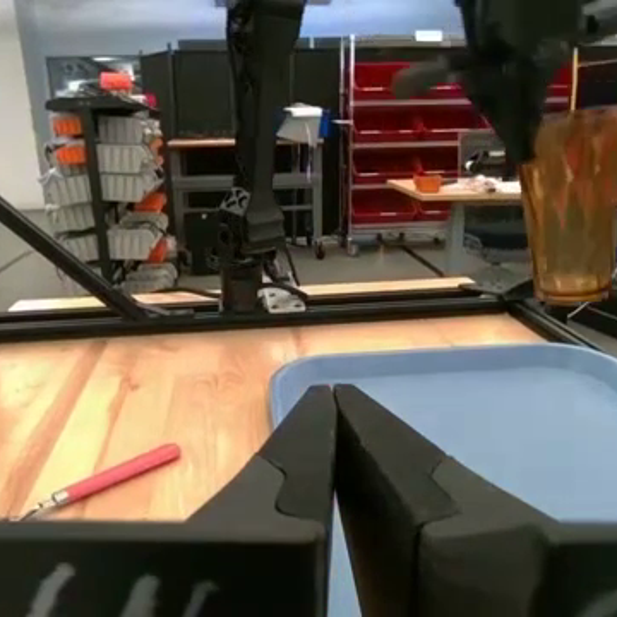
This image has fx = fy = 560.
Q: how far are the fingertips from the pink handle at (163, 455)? ~0.355 metres
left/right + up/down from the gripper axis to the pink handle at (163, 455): left by 0.099 metres, then down by 0.204 metres
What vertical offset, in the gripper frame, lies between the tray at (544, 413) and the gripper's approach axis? down by 0.198 metres
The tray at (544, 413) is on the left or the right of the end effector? right
